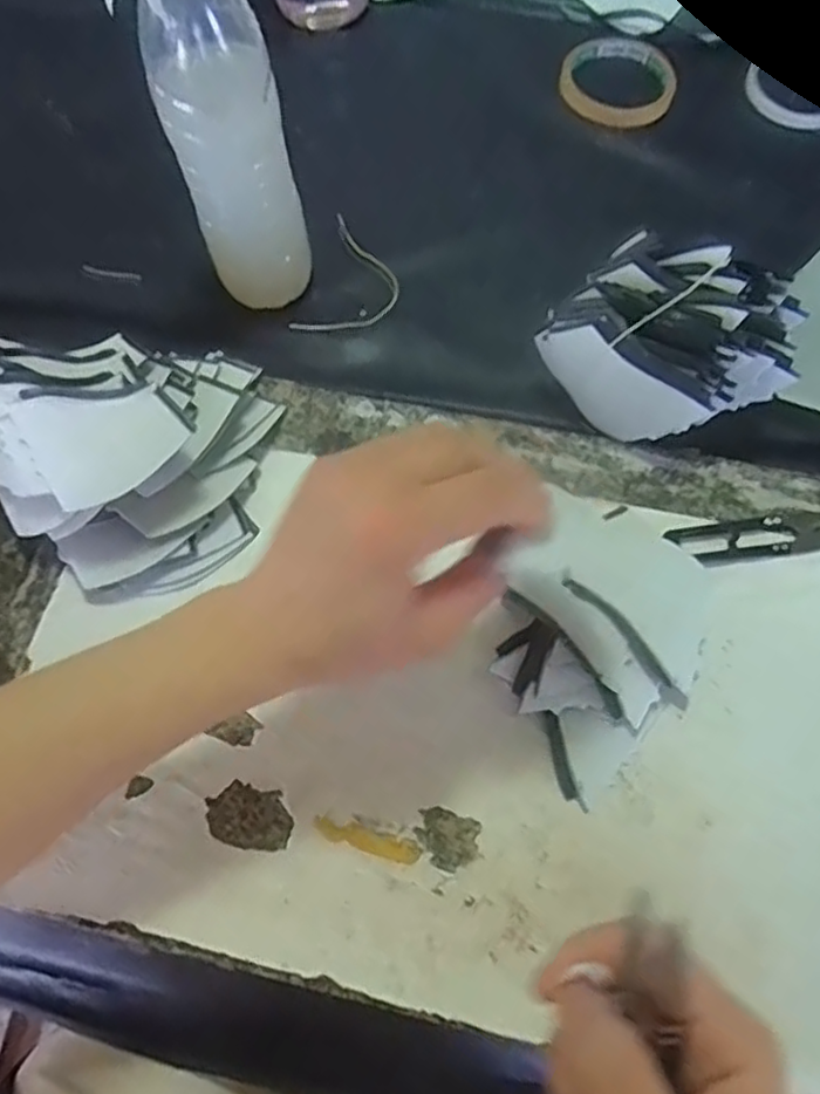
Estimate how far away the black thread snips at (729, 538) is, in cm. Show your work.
Edges: (672, 544), (794, 529)
True size ≈ 6.5 cm
Size in the image = √((794 - 672)² + (544 - 529)²) = 123 px
Focal length ≈ 770 px
Distance from the camera = focal length × true size / size in the image = 770 × 6.5 / 123 = 40.7 cm
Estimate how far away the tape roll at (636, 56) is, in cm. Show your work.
Edges: (558, 83), (678, 83)
True size ≈ 9.1 cm
Size in the image = 678 - 558 = 120 px
Distance from the camera = focal length × true size / size in the image = 770 × 9.1 / 120 = 58.4 cm
